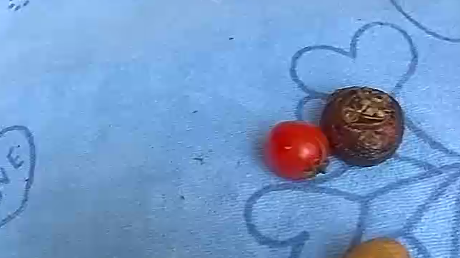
- open gripper how much for the red tomato? In inches, please. Tell me briefly.
- 1.1 inches
- the blue towel vs the dark brown fruit, which is further away
Tell me briefly.
- That's the blue towel.
- depth from camera for the red tomato
In inches, please. Tell me briefly.
- The depth is 7.1 inches.
